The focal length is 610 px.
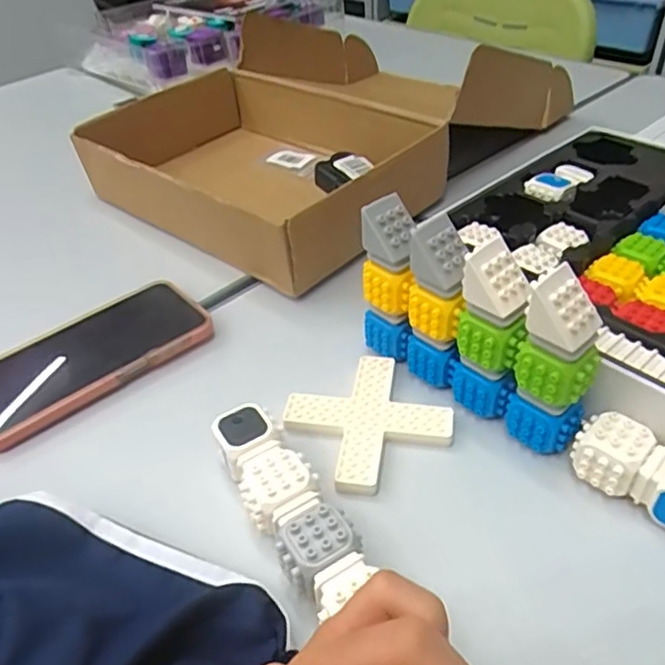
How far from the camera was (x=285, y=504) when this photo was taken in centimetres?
30.1

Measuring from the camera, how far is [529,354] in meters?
0.317

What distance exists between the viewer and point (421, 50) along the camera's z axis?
1114 mm

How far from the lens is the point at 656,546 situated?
302 mm

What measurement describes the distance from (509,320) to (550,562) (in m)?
0.123

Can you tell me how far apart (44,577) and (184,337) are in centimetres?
19.5

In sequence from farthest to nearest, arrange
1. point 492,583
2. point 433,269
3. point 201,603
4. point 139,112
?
1. point 139,112
2. point 433,269
3. point 492,583
4. point 201,603

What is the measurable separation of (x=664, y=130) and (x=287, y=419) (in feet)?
1.842

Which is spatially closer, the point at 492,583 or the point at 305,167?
the point at 492,583

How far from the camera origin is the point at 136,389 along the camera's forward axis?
16.42 inches

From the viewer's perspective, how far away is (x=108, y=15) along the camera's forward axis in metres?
0.901

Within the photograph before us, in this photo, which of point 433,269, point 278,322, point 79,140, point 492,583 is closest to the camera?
point 492,583

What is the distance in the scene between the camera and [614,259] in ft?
1.377

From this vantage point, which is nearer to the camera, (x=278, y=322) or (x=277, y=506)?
(x=277, y=506)

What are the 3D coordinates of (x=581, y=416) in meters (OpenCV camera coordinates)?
(0.139, 0.047, 0.338)

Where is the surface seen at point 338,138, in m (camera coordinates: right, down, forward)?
(0.007, -0.207, 0.645)

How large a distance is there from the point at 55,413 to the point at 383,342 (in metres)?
0.218

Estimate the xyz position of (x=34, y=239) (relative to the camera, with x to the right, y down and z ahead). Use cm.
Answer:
(-56.1, -17.5, 113.8)

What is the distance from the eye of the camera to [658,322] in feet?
1.206

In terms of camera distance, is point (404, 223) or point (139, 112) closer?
point (404, 223)

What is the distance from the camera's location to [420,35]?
1.103 m

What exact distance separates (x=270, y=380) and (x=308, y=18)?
699 millimetres

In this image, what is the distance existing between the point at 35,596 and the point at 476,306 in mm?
250
